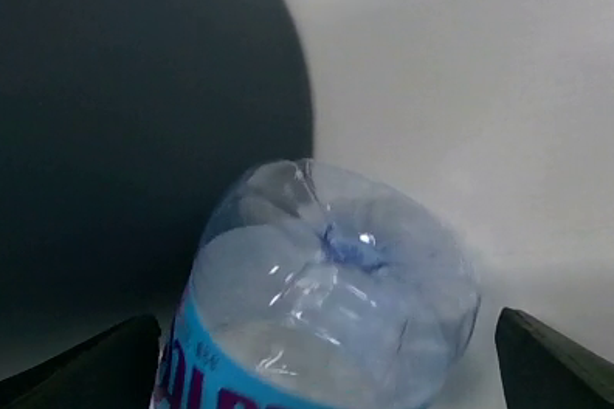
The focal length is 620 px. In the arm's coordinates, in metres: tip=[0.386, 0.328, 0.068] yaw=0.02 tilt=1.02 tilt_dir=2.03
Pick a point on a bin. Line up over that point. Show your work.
Bin: pixel (34, 104)
Going straight down, the gripper lands at: (327, 328)
Offset right in the picture ~ -0.018 m
Offset up in the picture ~ 0.045 m
Picture right, in the arm's axes = (cos(yaw), sin(yaw)) = (cos(0.02), sin(0.02)) = (1.000, 0.020)
Picture up, in the arm's axes = (-sin(yaw), cos(yaw)) = (-0.020, 1.000)
Move = offset right * picture right + offset up * picture up = -0.018 * (1.000, 0.020) + 0.045 * (-0.020, 1.000) = (-0.019, 0.045) m
Target = tip + move = (0.386, 0.328) + (-0.019, 0.045) = (0.367, 0.373) m
Distance to move = sqrt((-0.019)**2 + 0.045**2) = 0.049 m
Lined up before the move (within 0.02 m)? 0.049 >= 0.02, so no
